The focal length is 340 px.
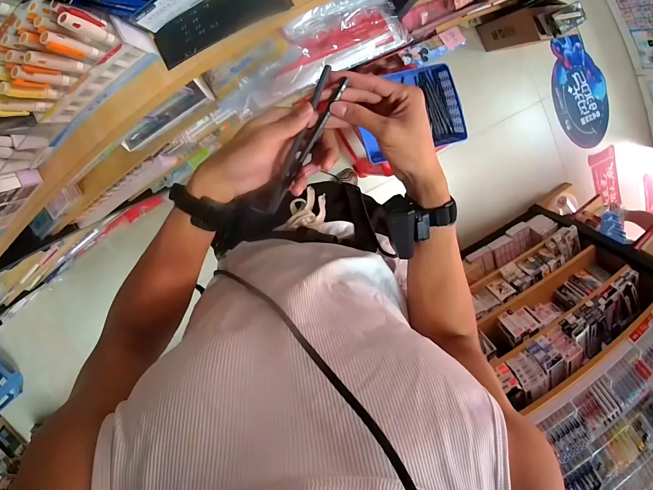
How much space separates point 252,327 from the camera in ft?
0.84

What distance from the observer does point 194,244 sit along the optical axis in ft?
1.16

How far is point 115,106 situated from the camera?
0.34 meters

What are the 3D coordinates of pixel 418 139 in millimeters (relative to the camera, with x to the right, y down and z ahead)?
(94, -104, 318)

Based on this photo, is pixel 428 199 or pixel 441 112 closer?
pixel 428 199

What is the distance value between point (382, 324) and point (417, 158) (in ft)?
0.54

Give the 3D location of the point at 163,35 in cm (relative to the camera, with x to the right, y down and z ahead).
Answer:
(-17.7, -24.7, 30.0)

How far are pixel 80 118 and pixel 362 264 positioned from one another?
15.75 inches

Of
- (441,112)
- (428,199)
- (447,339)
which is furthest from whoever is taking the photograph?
(441,112)

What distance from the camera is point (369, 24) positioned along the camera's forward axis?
0.49 m

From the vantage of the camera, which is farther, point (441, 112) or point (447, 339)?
point (441, 112)

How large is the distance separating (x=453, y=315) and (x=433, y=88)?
779 mm

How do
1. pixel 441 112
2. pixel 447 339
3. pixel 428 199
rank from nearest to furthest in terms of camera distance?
pixel 428 199
pixel 447 339
pixel 441 112

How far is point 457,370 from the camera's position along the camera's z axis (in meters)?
0.24

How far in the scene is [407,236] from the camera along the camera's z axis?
13.84 inches

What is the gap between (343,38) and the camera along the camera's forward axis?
496mm

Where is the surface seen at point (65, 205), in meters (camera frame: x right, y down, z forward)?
(-0.513, -0.082, 0.518)

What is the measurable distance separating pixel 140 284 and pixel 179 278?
47 millimetres

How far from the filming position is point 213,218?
34.8cm

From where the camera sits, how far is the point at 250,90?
516 mm

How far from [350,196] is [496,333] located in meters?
0.85

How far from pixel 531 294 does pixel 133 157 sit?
54.15 inches
